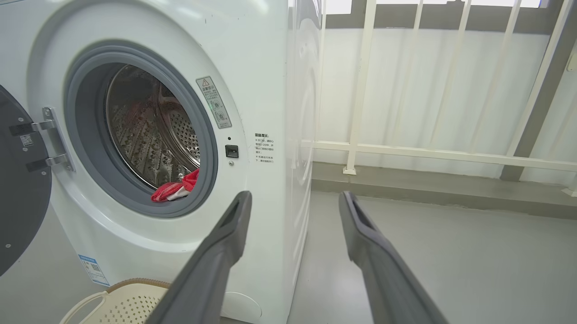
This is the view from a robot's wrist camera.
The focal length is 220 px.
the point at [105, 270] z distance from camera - 22.1 inches.
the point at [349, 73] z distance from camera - 41.1 inches.
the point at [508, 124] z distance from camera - 38.0 inches.
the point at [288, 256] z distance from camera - 17.8 inches.
